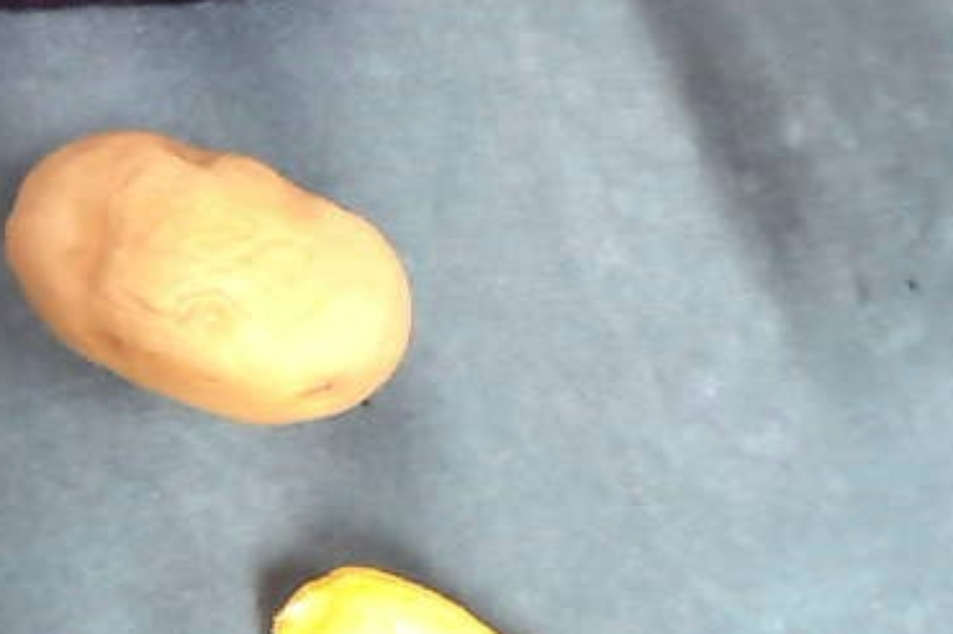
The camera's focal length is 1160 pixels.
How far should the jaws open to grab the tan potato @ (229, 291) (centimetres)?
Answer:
About 5.9 centimetres.
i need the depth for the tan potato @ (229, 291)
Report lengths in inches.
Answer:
About 10.3 inches.
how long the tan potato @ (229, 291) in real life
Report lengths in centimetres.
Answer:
About 9.2 centimetres.
